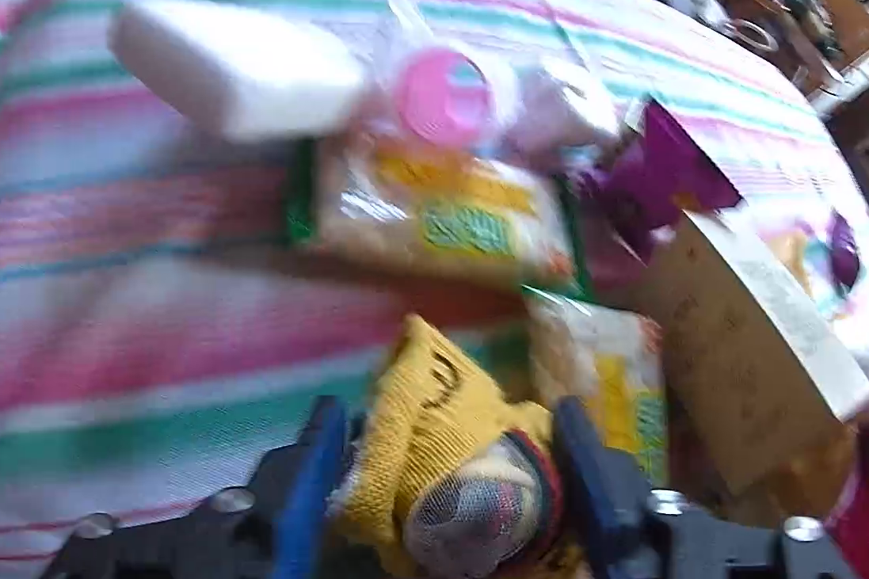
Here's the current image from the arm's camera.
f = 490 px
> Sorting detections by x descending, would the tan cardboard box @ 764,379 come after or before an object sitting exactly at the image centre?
before
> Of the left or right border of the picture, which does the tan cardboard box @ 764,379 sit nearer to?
right
